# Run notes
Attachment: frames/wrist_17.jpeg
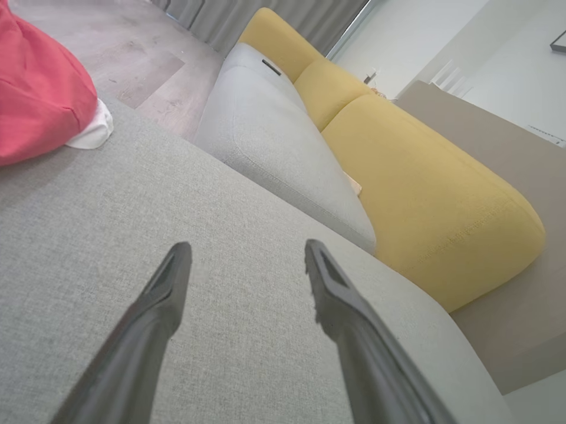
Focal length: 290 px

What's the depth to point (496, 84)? 174.7 centimetres
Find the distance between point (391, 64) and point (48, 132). 247.6 centimetres
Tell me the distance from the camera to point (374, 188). 113.1 centimetres
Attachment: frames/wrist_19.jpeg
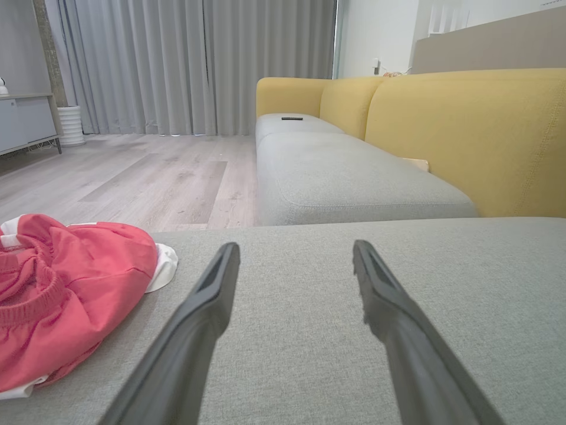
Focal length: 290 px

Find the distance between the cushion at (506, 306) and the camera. 29.7 centimetres
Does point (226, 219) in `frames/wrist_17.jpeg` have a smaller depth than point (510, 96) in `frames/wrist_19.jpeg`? Yes
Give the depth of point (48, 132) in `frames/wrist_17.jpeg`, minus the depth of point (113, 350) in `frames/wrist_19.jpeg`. -6.5 centimetres
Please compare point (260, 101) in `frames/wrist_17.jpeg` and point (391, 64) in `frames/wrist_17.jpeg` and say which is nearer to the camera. Point (260, 101) in `frames/wrist_17.jpeg`
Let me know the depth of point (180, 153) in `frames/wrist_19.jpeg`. 277.0 centimetres
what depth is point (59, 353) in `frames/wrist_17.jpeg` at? 13.9 centimetres
